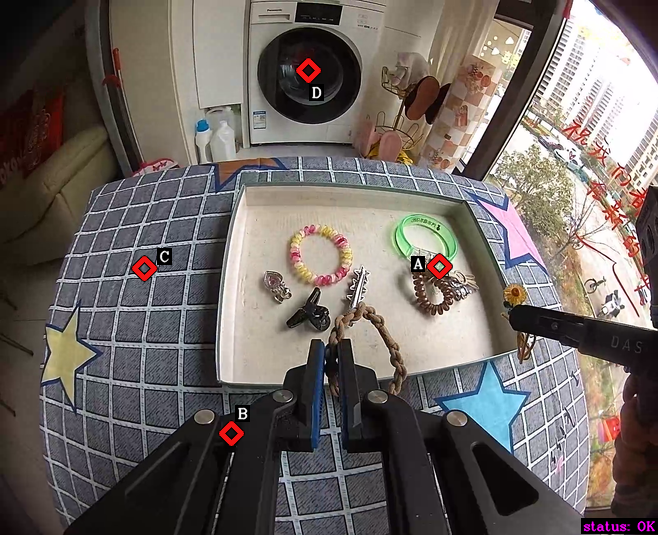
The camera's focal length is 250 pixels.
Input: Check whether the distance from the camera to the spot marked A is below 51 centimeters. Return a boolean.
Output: true
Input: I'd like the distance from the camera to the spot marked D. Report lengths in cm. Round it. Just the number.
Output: 82
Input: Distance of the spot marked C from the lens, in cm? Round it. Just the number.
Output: 23
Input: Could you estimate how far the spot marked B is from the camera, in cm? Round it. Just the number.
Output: 6
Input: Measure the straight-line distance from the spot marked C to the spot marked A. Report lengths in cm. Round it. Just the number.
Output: 33
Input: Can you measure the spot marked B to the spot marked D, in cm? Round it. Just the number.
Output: 123
